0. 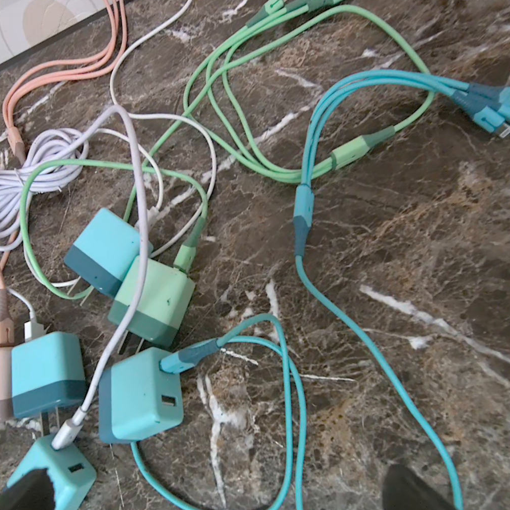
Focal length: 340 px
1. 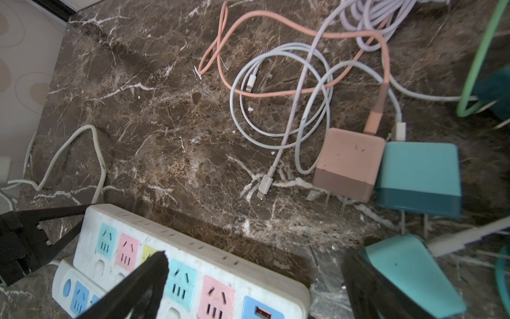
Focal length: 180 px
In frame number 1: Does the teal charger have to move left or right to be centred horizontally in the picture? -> left
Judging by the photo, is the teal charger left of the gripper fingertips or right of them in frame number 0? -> left
